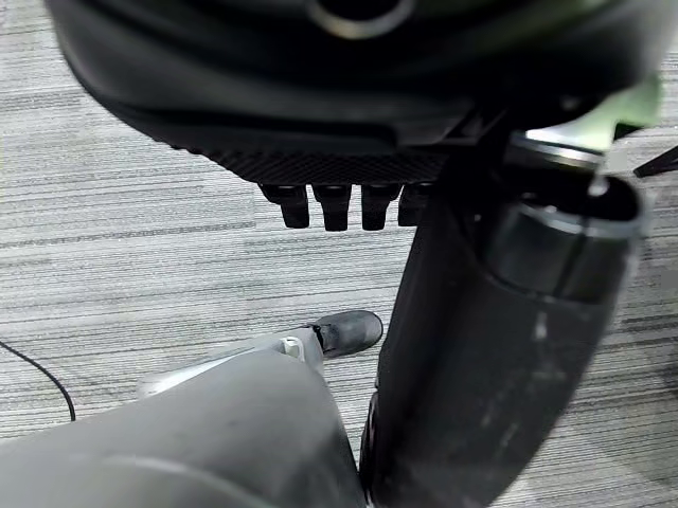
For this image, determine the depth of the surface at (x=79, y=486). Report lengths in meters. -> 0.070 m
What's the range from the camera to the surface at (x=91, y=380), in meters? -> 0.514 m
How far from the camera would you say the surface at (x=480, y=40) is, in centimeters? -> 4.2 cm
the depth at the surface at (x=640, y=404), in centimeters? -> 51.8 cm
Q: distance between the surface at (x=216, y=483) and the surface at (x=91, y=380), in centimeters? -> 60.6 cm
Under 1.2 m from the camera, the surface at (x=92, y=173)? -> yes
